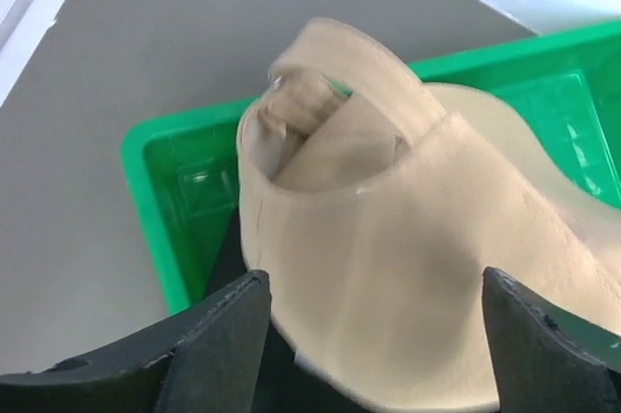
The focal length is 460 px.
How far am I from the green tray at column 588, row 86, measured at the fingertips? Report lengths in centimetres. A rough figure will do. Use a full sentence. The straight-line distance between the gripper tips and the green tray is 33 cm.
